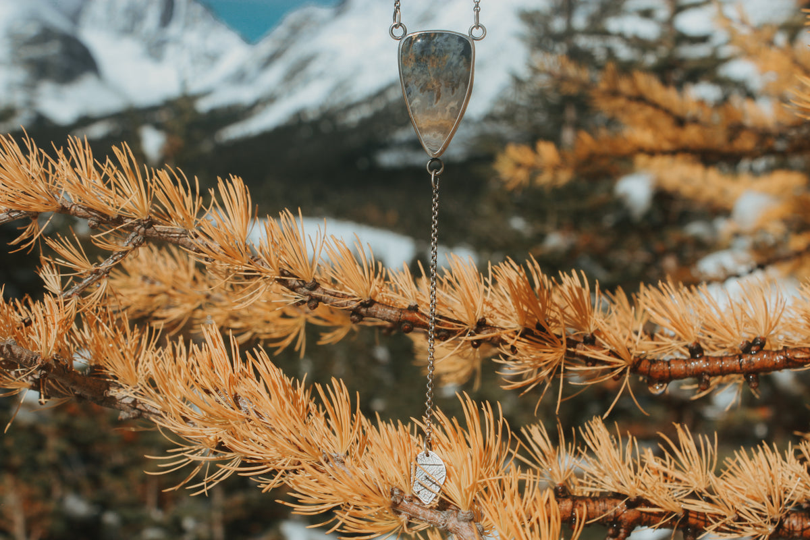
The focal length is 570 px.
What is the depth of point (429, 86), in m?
0.177
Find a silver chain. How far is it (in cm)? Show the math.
Location: (432, 311)
Endpoints: (426, 451), (437, 158)
Size in pixels = √((437 - 426)² + (451 - 158)²) = 293 px
True size ≈ 8.5 cm
Depth = focal length · true size / size in pixels = 570 · 8.5 / 293 = 16.5 cm
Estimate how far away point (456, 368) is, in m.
0.202
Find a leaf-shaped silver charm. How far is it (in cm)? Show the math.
Location: (428, 476)
Endpoints: (425, 503), (430, 451)
Size in pixels = √((430 - 425)² + (503 - 451)²) = 52 px
True size ≈ 1.3 cm
Depth = focal length · true size / size in pixels = 570 · 1.3 / 52 = 14.2 cm
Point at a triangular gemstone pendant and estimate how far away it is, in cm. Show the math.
Location: (437, 84)
Endpoints: (435, 156), (437, 30)
Size in pixels = √((437 - 435)² + (156 - 30)²) = 126 px
True size ≈ 3.9 cm
Depth = focal length · true size / size in pixels = 570 · 3.9 / 126 = 17.6 cm
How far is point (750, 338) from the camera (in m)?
0.159
